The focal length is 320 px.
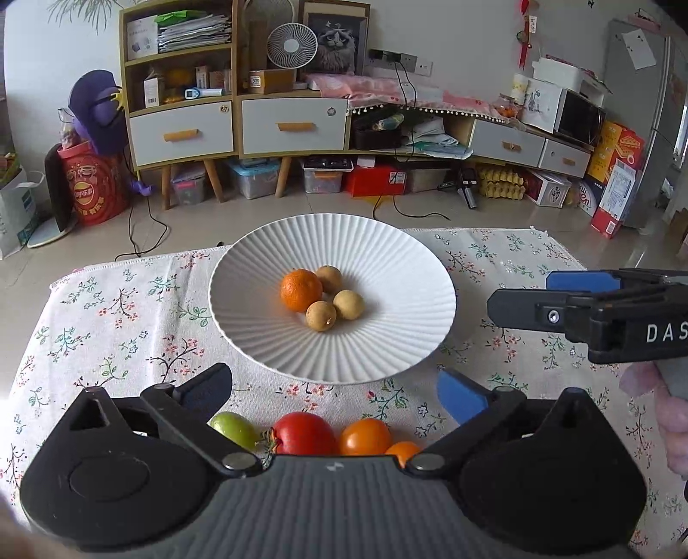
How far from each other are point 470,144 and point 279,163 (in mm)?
760

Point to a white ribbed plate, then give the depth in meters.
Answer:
[386,258], 0.311 meters

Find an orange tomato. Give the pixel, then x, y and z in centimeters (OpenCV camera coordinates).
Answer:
(364, 436), at (1.8, 8.7, 18.1)

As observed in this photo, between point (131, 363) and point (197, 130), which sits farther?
point (197, 130)

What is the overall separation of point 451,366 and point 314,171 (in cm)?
100.5

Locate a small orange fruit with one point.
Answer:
(402, 451)

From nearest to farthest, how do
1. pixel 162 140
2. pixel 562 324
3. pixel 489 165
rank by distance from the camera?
pixel 562 324 → pixel 162 140 → pixel 489 165

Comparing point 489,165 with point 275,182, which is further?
point 489,165

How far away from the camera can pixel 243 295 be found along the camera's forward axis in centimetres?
25.9

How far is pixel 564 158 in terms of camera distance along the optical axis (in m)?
1.233

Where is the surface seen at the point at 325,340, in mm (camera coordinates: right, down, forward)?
(-7, 36, 249)

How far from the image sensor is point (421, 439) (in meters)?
0.202

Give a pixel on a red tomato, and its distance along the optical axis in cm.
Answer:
(304,433), 17.5 cm

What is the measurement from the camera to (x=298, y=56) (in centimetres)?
87.0

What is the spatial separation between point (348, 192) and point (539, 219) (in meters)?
0.918

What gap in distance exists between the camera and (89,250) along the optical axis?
852 mm

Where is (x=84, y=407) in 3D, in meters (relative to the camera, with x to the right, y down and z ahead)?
(-0.074, 0.034, 0.069)

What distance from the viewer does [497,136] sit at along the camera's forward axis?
109.8 centimetres

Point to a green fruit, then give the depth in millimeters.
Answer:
[234,427], 181 millimeters

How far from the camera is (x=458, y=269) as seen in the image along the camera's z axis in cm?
35.9

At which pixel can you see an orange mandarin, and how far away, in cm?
(301, 289), 26.0 cm

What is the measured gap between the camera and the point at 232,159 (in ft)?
3.459

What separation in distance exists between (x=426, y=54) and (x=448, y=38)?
0.480ft
